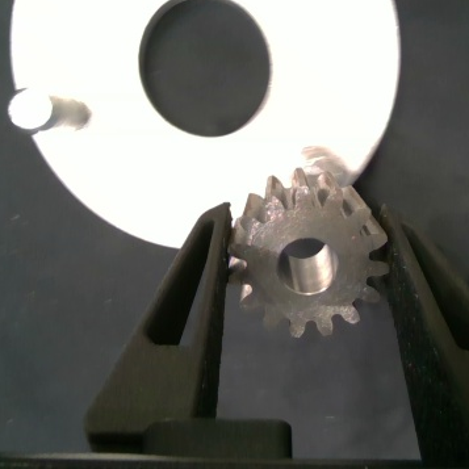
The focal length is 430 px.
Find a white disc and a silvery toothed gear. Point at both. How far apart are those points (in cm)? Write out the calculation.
White disc: pixel (150, 174), depth ≈ 16.4 cm
Silvery toothed gear: pixel (308, 231), depth ≈ 10.5 cm
Difference across the image ≈ 5.9 cm
Depth difference = 16.4 − 10.5 = 5.9 cm
Straight-line distance = √(difference across the image² + depth difference²) = √(5.9² + 5.9²) = 8.3 cm
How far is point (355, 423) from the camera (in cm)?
19.9
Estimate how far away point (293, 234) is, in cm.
10.5
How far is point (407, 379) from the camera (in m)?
0.095
